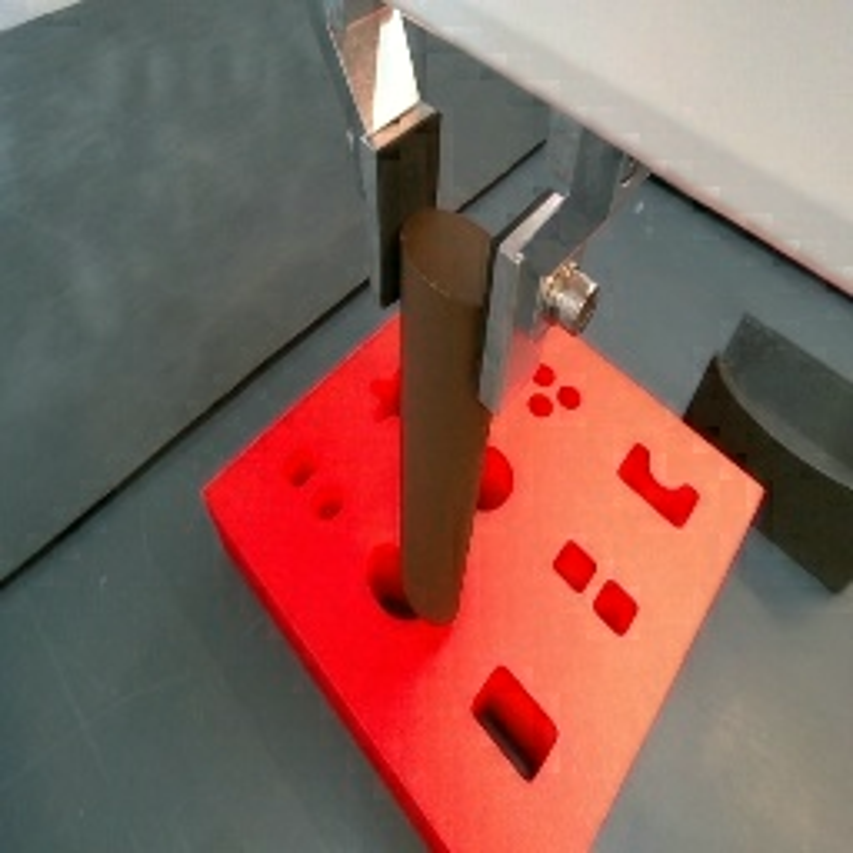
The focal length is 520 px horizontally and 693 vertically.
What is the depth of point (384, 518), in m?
0.284
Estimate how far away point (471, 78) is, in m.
0.480
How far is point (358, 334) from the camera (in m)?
0.419
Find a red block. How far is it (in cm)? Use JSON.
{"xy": [608, 531], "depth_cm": 28.1}
